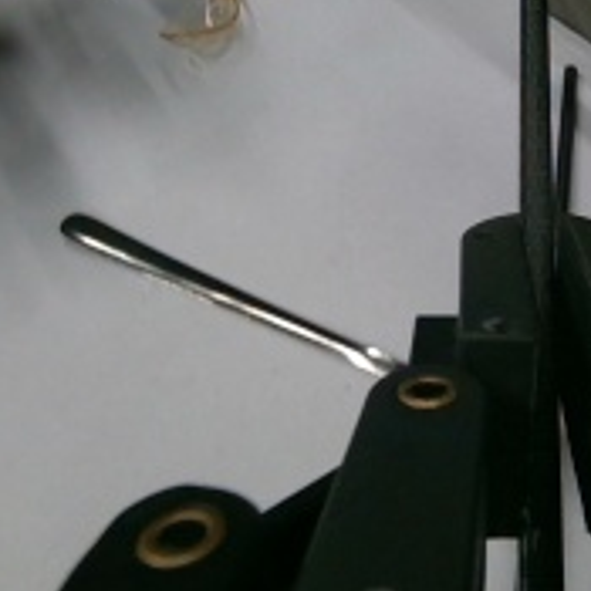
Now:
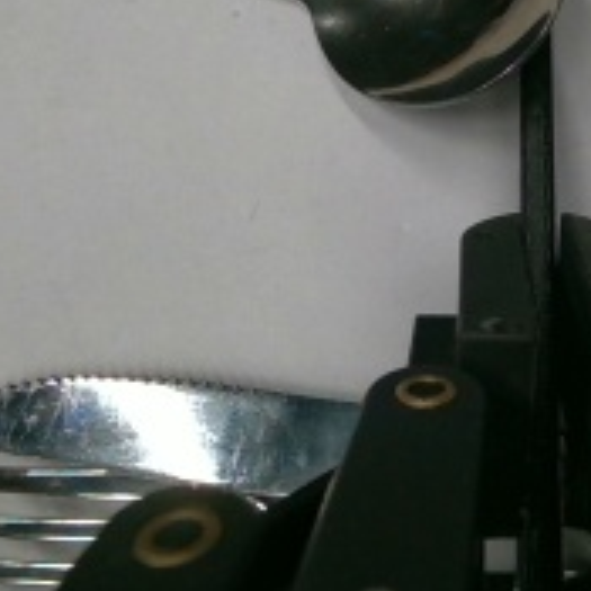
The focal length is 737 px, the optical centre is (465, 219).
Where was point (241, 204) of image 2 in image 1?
hidden
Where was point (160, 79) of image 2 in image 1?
[293, 436]
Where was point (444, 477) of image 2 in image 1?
on the gripper
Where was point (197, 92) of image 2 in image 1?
[318, 448]
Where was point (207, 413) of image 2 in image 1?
out of view
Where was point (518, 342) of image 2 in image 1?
on the gripper
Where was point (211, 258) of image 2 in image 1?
hidden
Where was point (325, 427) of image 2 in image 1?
out of view
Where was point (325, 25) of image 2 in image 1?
hidden
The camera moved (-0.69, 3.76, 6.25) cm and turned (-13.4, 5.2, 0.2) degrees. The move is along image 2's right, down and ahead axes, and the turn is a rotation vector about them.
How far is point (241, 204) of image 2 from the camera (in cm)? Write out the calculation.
Same point in image 1: hidden, so can't triangulate
Depth by eye ≈ 12.5 cm
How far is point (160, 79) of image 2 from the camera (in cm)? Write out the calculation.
Same point in image 1: (293, 436)
Lens distortion: small
Corrected for the turn = (293, 436) rotated by (13.4, -5.2, -0.2) degrees = (229, 261)
Parallax in y = 261 − 79 = 182 px
Pixels from centre = 261 − 219 = 42 px
Depth = (focal length × move down − pixels from centre × move ahead) / parallax = (737 × 3.76 − 42 × 6.25) / 182 = (2771.12 − 262.5) / 182 = 2508.62 / 182 = 13.8 cm
